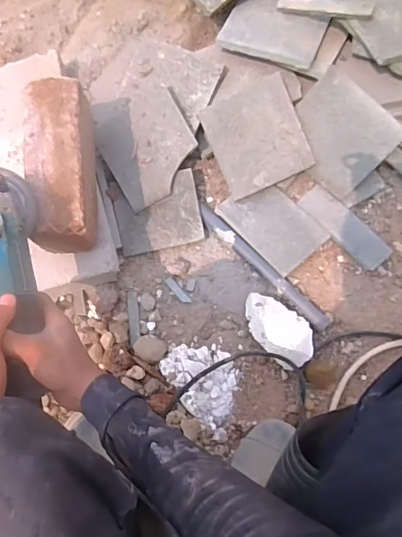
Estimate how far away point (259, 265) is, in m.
0.656
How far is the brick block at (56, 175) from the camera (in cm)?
55.6
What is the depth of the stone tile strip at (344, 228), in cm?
67.0
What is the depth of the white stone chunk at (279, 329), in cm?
63.2
